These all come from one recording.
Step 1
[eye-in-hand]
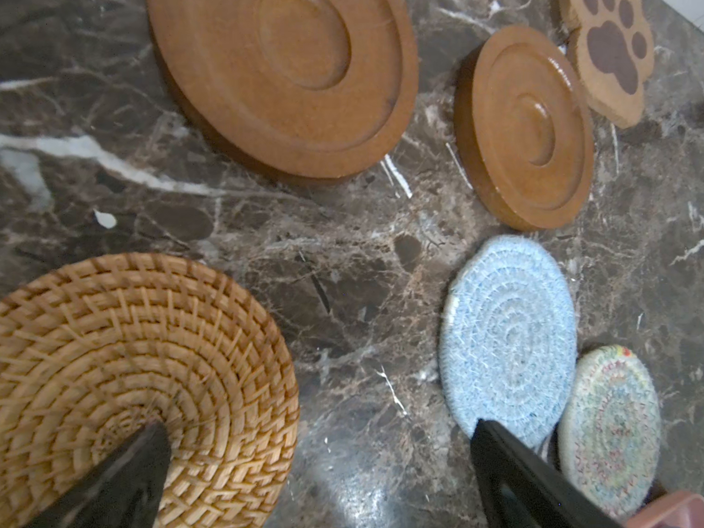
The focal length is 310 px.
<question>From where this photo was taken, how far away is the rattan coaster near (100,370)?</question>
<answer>About 9 centimeters from the camera.</answer>
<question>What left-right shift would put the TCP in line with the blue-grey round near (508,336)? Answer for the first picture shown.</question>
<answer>10 centimeters to the right.</answer>
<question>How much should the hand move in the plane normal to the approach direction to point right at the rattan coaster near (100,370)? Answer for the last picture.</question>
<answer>Approximately 6 centimeters to the left and 2 centimeters up.</answer>
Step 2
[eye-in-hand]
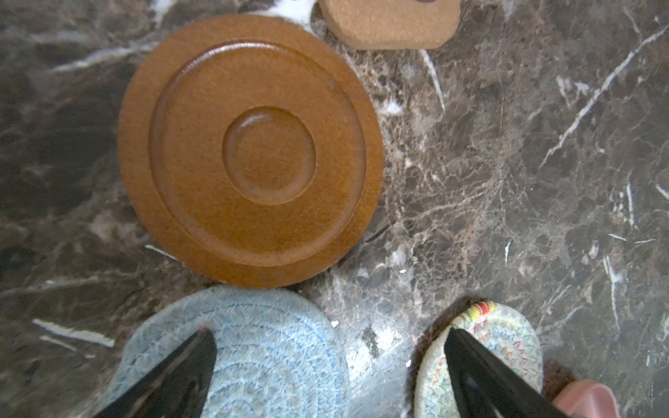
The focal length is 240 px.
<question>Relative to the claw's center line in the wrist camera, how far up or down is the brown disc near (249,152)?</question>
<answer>6 centimeters up relative to the gripper axis.</answer>
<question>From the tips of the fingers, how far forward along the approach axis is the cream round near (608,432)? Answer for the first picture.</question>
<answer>7 centimeters ahead.</answer>
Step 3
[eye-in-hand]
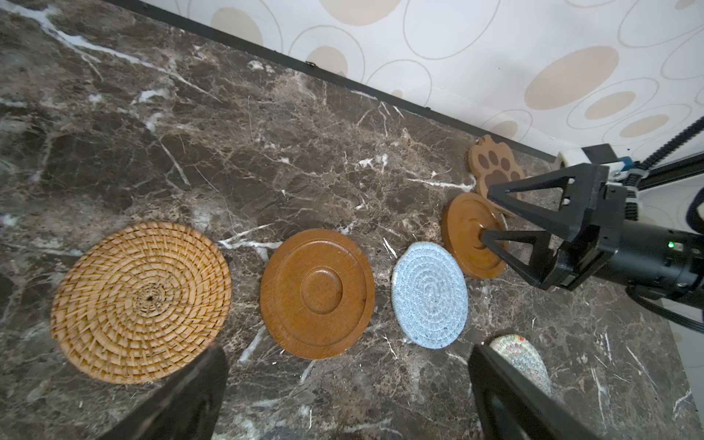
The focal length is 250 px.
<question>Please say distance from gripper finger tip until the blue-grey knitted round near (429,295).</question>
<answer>Distance is 21 centimeters.</answer>
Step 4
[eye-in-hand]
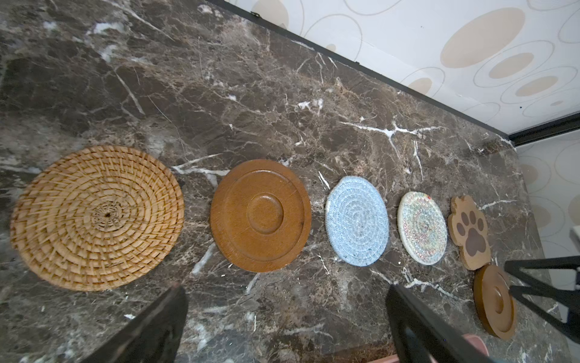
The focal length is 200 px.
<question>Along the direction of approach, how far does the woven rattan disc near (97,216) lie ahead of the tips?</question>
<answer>I'd say 7 centimeters.</answer>
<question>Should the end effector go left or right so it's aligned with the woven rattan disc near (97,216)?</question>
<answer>I'm going with left.</answer>
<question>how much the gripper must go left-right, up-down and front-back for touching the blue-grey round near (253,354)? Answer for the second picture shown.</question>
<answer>3 centimeters to the left, 1 centimeter down and 1 centimeter forward in the hand's frame.</answer>
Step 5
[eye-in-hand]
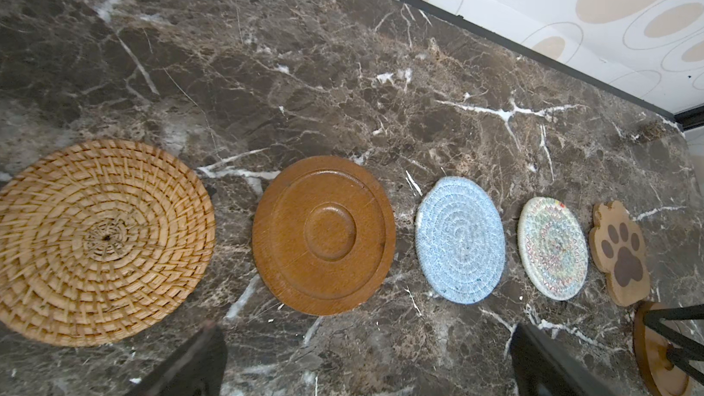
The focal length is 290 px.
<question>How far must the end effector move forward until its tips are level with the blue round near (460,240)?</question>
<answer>Around 15 centimeters to go.</answer>
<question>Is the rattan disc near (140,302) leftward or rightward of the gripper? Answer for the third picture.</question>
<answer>Left, no doubt.</answer>
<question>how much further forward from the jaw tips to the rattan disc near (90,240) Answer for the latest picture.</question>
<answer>7 centimeters forward.</answer>
